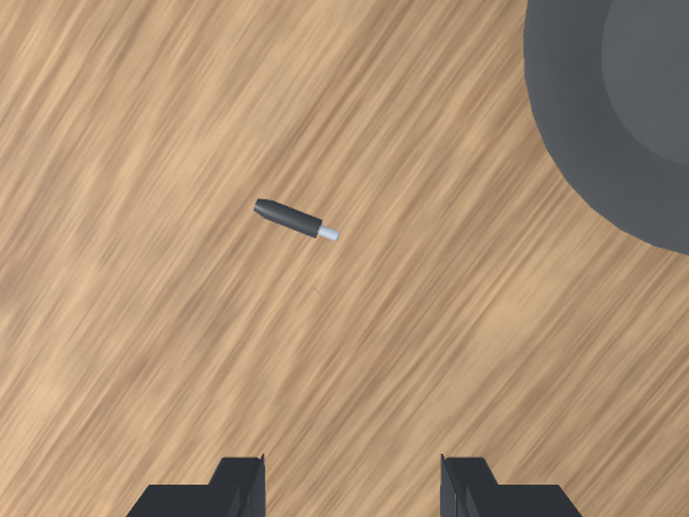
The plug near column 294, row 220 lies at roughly two hundred forty-two millimetres from the camera.
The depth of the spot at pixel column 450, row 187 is two hundred fifty millimetres.
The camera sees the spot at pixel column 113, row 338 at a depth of two hundred sixty-three millimetres.
